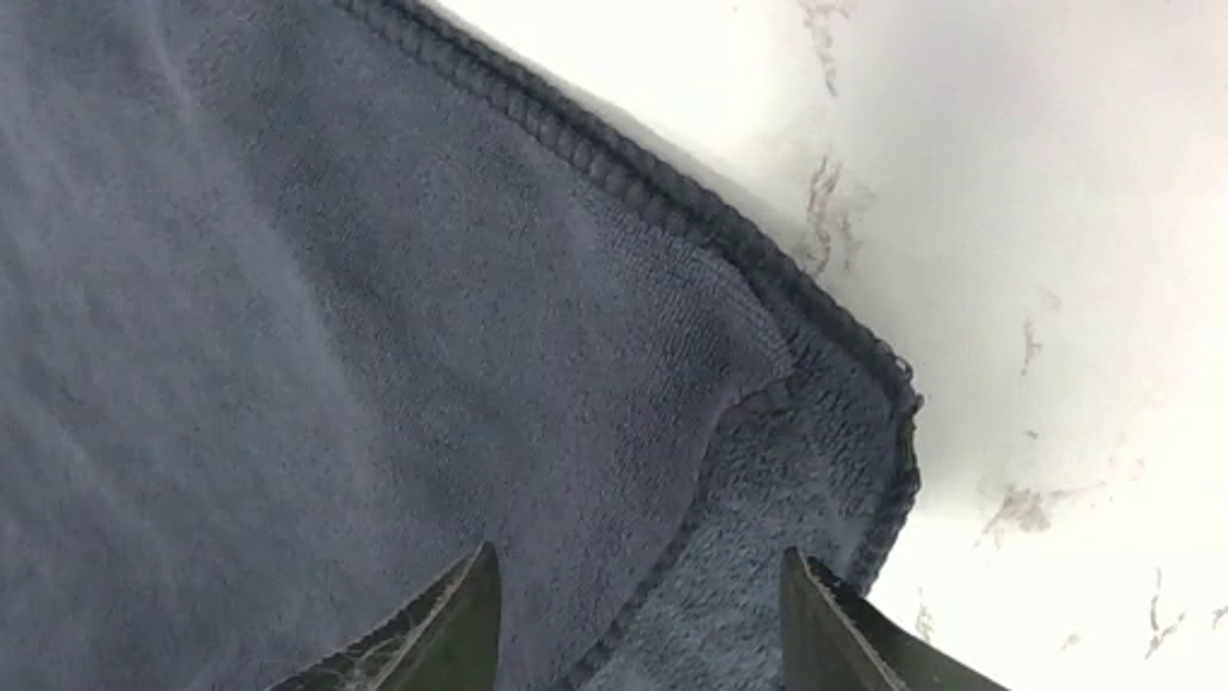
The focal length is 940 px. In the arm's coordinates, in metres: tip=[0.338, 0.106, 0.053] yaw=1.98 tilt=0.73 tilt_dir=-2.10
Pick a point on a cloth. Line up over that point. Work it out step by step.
Cloth: pixel (280, 304)
Where the gripper would land: (720, 508)
Error right in the image ≈ -0.115 m
Error up in the image ≈ 0.030 m
Image right, in the arm's axes = (cos(yaw), sin(yaw)) = (cos(1.98), sin(1.98)) = (-0.398, 0.917)
Image up, in the arm's axes = (-sin(yaw), cos(yaw)) = (-0.917, -0.398)
Move = error right × image right + error up × image up = -0.115 × (-0.398, 0.917) + 0.030 × (-0.917, -0.398) = (0.018, -0.117) m
Goal = tip + move = (0.338, 0.106) + (0.018, -0.117) = (0.356, -0.011) m
Length of the move = √(0.018² + (-0.117)²) = 0.118 m
Already lined up (within 0.02 m)? 0.118 ≥ 0.02, so no
